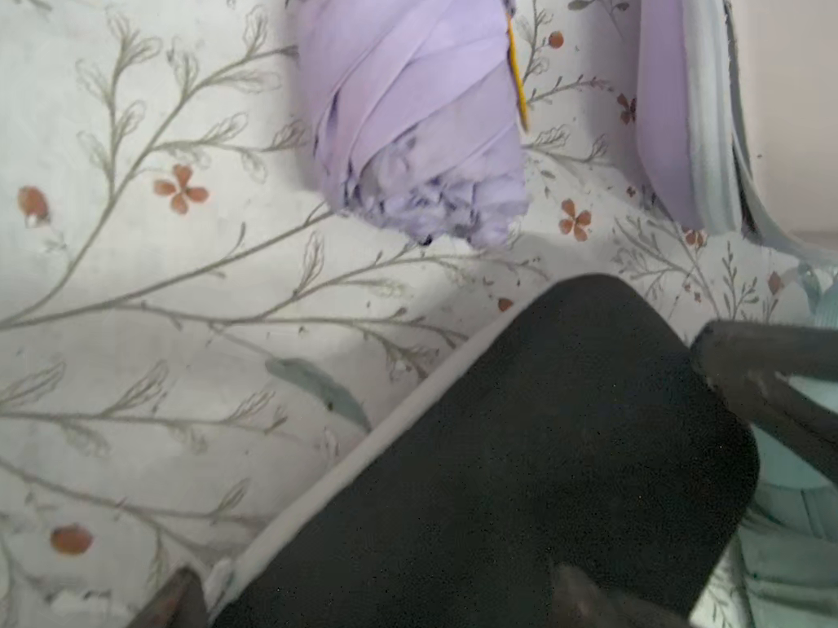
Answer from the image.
The gap from the gripper tips to the black oblong hard-shell case at column 492, row 446 is around 53 mm.
